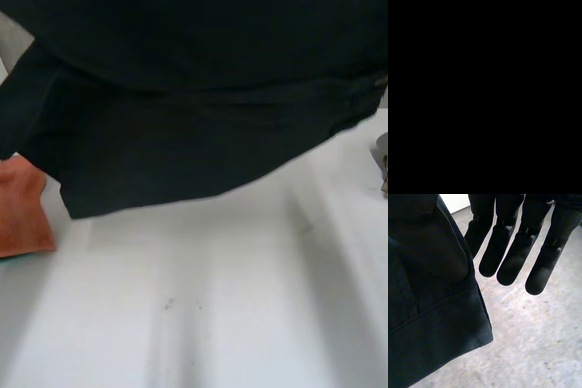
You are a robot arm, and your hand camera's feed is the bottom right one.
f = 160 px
Depth of the point at <581, 343> from the viewer? 80.7 cm
What's the distance to the point at <510, 300> from the camera position? 86.0 cm
What's the range from the camera to the point at <518, 290>? 89.2 cm
Is the point at <580, 270> less than 40 cm out from the lens? No
Depth-wise, the point at <466, 357> or the point at <562, 266>: which comes first? The point at <466, 357>
